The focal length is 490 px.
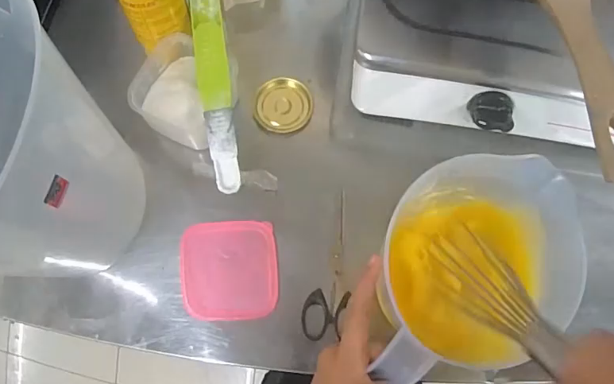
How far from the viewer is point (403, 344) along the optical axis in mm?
313

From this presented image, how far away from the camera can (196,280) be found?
0.478m

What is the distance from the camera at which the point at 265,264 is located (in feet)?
1.583

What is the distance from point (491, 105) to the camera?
1.454ft

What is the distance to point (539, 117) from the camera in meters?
0.447

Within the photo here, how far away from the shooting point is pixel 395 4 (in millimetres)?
441

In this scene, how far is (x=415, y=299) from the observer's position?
1.289 feet

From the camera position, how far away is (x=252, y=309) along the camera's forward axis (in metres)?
0.472

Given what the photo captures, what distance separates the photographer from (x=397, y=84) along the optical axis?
0.458 metres

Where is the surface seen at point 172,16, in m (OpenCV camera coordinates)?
(-0.144, -0.181, 0.474)
